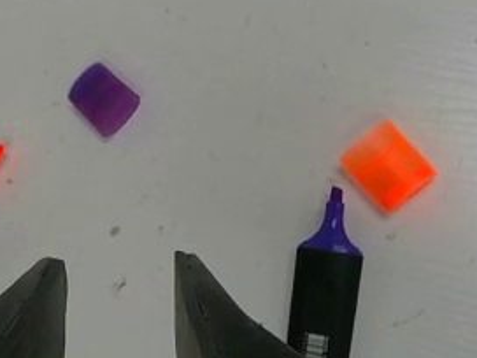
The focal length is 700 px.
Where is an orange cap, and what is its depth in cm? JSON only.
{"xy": [383, 162], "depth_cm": 28.7}
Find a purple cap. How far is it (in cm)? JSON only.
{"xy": [102, 97], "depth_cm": 34.5}
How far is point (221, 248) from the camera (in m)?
0.320
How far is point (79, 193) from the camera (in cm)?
35.6
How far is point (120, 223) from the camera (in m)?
0.344
